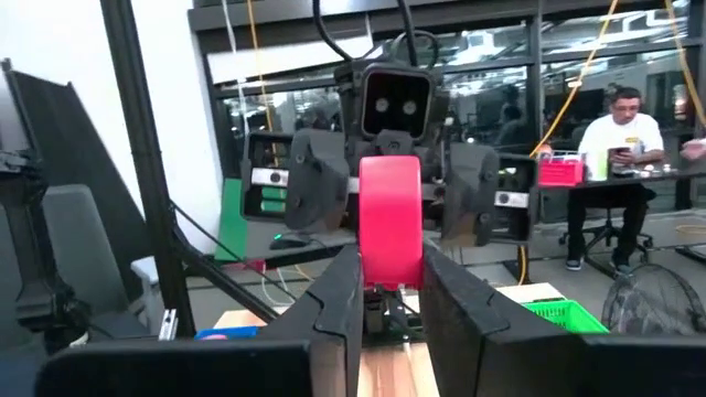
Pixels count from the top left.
Along the viewing direction, how far away is the point at x=75, y=62 in feet? Approximately 9.2 ft
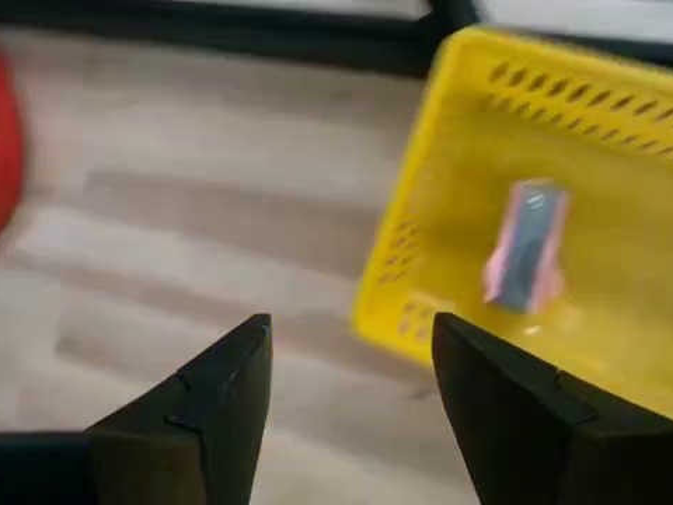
Along the viewing direction, how far away is the point at x=269, y=180 in feet? Approximately 0.8 ft
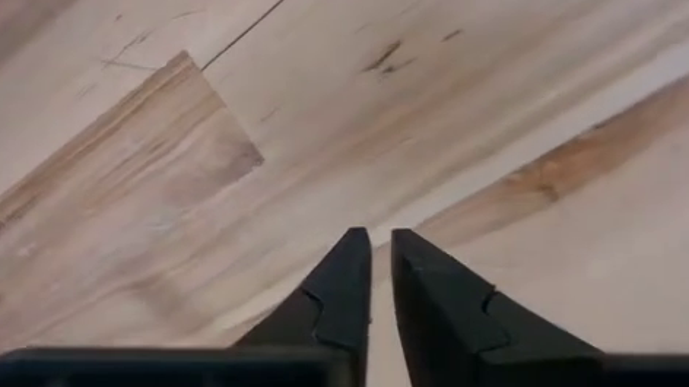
Along the viewing direction, how far away is the point at x=257, y=53 in feet? Approximately 0.5 ft
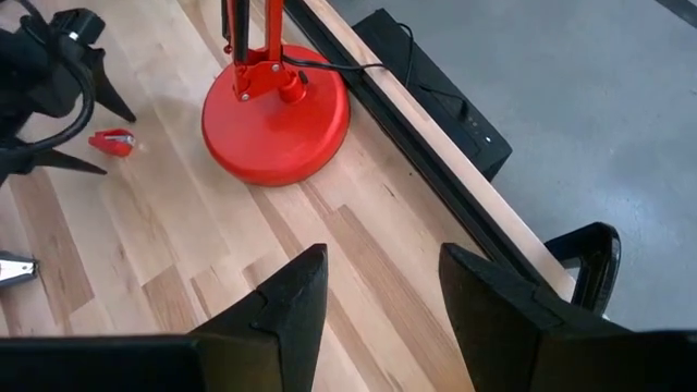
Along the viewing direction, how far away is the point at x=396, y=46 in feet? Approximately 2.6 ft
